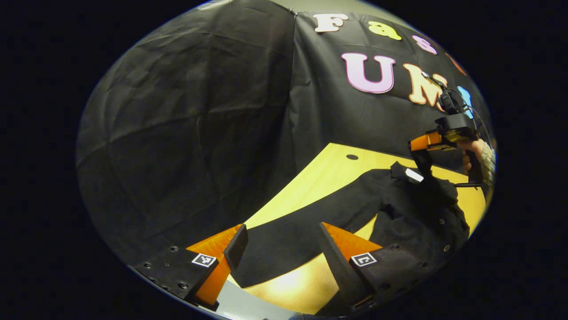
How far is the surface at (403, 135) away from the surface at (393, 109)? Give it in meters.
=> 0.169 m
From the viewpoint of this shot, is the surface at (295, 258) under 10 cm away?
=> nope
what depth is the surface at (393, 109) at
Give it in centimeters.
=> 52.2 cm
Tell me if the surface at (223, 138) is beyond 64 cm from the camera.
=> nope
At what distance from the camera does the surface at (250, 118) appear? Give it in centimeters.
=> 54.9 cm
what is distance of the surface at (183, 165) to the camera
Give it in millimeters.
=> 333 mm
